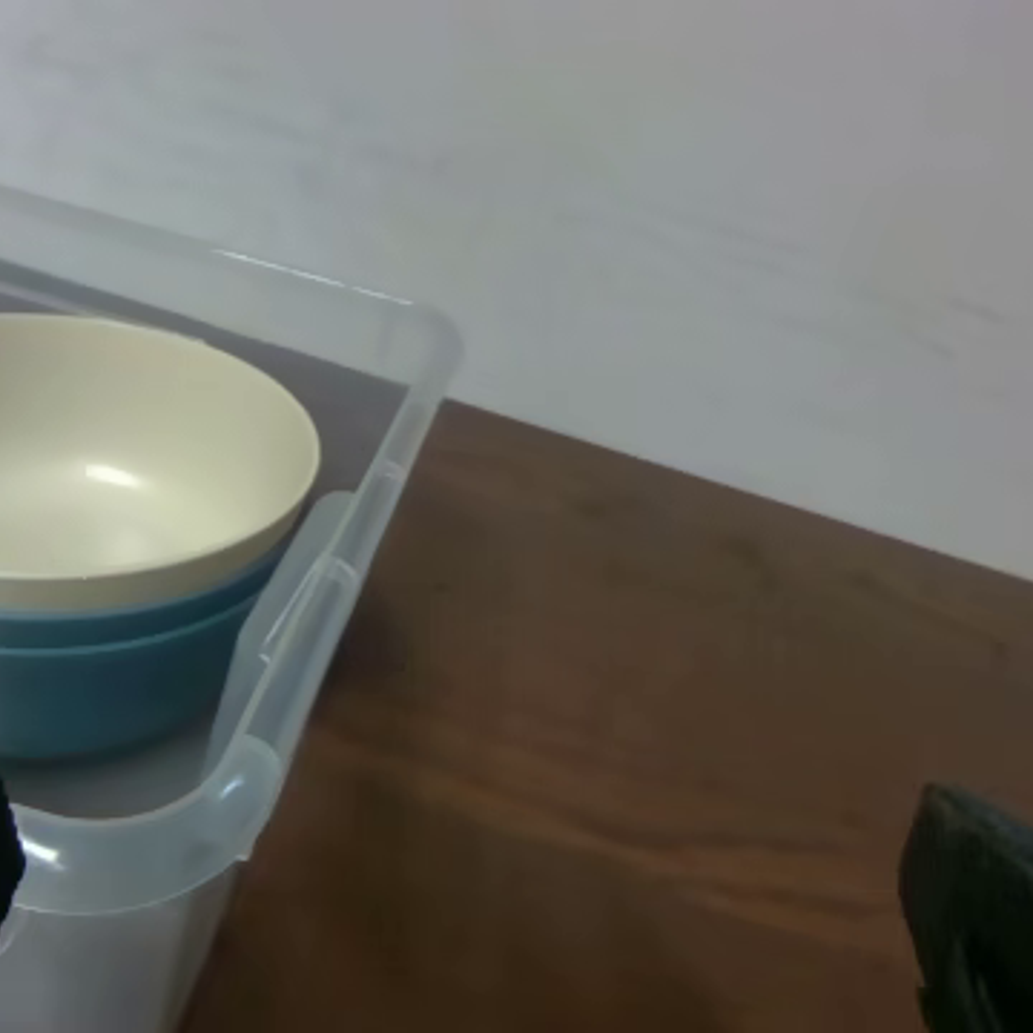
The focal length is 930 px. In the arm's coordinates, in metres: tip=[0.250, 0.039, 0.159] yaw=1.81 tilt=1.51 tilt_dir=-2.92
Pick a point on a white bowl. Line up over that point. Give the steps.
White bowl: pixel (35, 463)
Going straight down, the gripper lands: below the image
Gap right in the image ≈ -0.144 m
Gap up in the image ≈ 0.261 m
Image right, in the arm's axes = (cos(yaw), sin(yaw)) = (cos(1.81), sin(1.81)) = (-0.237, 0.972)
Image up, in the arm's axes = (-sin(yaw), cos(yaw)) = (-0.972, -0.237)
Move = gap right × image right + gap up × image up = -0.144 × (-0.237, 0.972) + 0.261 × (-0.972, -0.237) = (-0.220, -0.202) m
Goal = tip + move = (0.250, 0.039) + (-0.220, -0.202) = (0.030, -0.163) m
Length of the move = √((-0.220)² + (-0.202)²) = 0.299 m
Already lined up (within 0.02 m)? 0.299 ≥ 0.02, so no
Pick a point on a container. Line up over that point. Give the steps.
Container: pixel (144, 822)
Going straight down, the gripper lands: below the image
Gap right in the image ≈ -0.037 m
Gap up in the image ≈ 0.029 m
Image right, in the arm's axes = (cos(yaw), sin(yaw)) = (cos(1.81), sin(1.81)) = (-0.237, 0.972)
Image up, in the arm's axes = (-sin(yaw), cos(yaw)) = (-0.972, -0.237)
Move = gap right × image right + gap up × image up = -0.037 × (-0.237, 0.972) + 0.029 × (-0.972, -0.237) = (-0.019, -0.043) m
Goal = tip + move = (0.250, 0.039) + (-0.019, -0.043) = (0.231, -0.004) m
Length of the move = √((-0.019)² + (-0.043)²) = 0.047 m
Already lined up (within 0.02 m)? 0.047 ≥ 0.02, so no
